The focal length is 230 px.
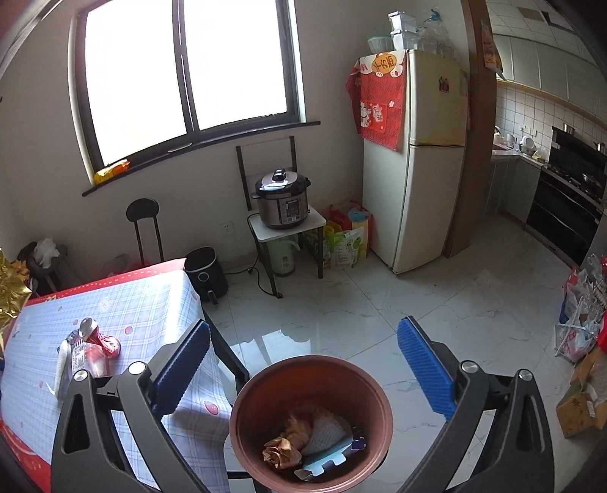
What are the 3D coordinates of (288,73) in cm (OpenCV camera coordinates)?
(-8.7, -116.8, 120.1)

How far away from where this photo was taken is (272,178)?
1.151 meters

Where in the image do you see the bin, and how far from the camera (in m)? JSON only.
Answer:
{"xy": [242, 402], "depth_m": 0.322}

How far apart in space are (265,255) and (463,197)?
132.9 cm

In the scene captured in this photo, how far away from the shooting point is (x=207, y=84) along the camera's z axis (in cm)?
106.3

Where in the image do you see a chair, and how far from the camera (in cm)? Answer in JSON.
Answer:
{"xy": [143, 209], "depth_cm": 102.6}

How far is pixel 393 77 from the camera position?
86.1cm

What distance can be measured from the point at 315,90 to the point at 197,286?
1416 mm

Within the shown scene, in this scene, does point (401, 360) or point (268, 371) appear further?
point (401, 360)

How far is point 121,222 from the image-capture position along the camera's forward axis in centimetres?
114.8

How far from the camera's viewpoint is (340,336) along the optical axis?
1.166m

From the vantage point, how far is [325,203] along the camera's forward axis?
167.0 cm

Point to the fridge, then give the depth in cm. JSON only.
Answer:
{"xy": [421, 159], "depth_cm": 100.0}

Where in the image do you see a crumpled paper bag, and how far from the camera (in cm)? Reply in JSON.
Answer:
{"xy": [288, 444], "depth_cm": 28.4}

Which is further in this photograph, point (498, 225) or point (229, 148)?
point (498, 225)

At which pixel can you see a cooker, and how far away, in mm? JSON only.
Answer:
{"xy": [282, 198], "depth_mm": 1105}

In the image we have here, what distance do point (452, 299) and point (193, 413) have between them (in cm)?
149.7

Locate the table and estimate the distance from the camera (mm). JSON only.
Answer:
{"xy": [144, 303], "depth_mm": 473}

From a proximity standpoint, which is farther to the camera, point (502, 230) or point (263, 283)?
point (502, 230)

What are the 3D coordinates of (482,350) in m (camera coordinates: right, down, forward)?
(1.004, 0.544, 0.924)

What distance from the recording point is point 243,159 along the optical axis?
1294mm

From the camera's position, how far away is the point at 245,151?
126.9 centimetres

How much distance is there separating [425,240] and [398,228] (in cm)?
24.1
